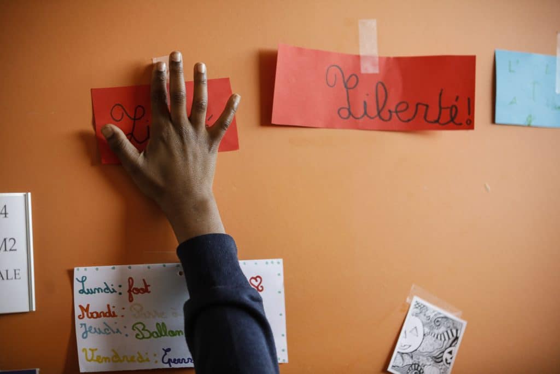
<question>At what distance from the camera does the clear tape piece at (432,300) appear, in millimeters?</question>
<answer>453 mm</answer>
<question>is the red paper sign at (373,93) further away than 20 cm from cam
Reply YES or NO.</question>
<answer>YES</answer>
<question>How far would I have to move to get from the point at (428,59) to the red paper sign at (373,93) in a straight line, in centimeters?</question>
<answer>6.3 cm</answer>
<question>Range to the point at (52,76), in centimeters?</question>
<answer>40.7 cm</answer>
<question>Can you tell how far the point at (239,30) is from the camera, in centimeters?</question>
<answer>42.5 cm</answer>
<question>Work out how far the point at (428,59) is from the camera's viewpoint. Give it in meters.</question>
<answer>0.442 m</answer>
